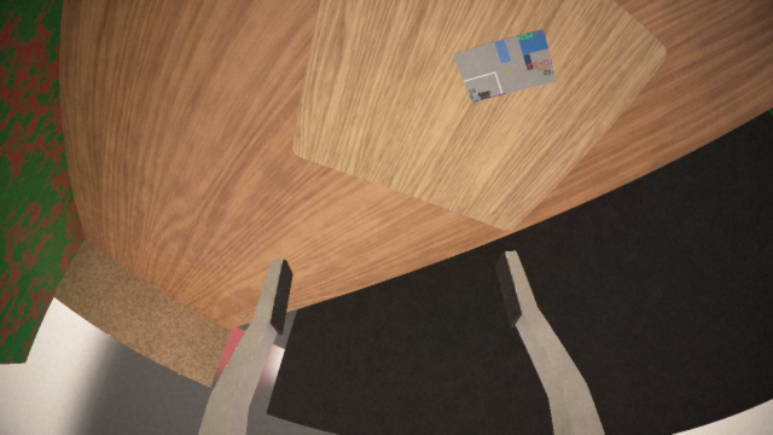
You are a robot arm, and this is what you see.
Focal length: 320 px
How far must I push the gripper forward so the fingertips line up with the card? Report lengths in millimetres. 194 mm in the pointing direction.
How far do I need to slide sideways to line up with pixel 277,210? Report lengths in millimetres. 171 mm left to line up with pixel 277,210.
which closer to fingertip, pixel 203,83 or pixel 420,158 closer: pixel 420,158
